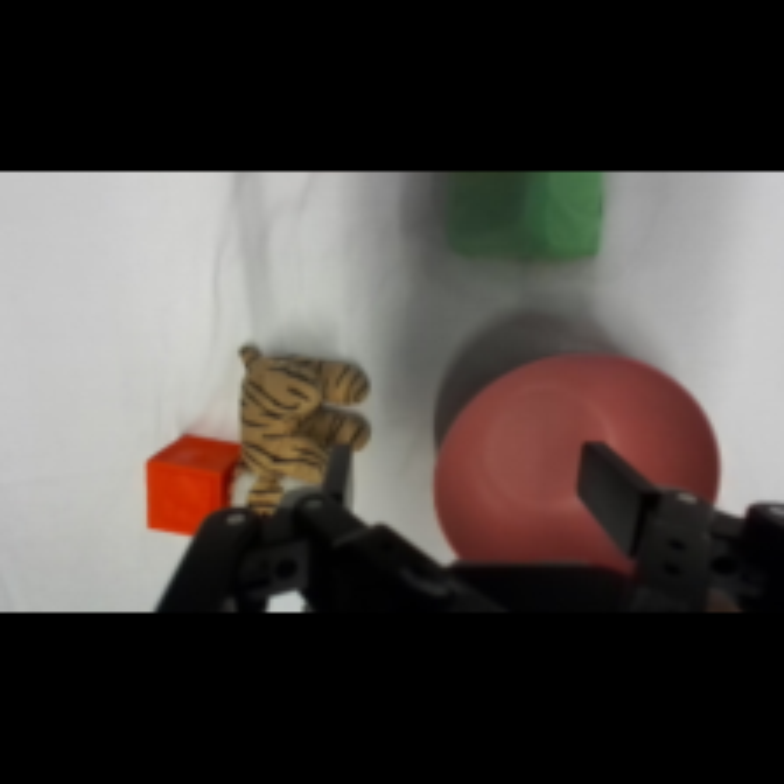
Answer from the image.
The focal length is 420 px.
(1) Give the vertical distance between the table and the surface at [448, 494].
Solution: 4.3 cm
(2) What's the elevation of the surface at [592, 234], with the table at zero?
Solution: 2.4 cm
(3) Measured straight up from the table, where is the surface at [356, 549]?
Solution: 24.3 cm
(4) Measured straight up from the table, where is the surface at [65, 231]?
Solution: 0.0 cm
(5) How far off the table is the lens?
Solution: 31.7 cm
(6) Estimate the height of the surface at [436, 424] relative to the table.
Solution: 0.0 cm
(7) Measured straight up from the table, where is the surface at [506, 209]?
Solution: 3.9 cm
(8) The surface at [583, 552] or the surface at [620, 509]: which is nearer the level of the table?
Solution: The surface at [583, 552]
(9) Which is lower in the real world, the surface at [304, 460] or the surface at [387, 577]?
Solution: The surface at [304, 460]
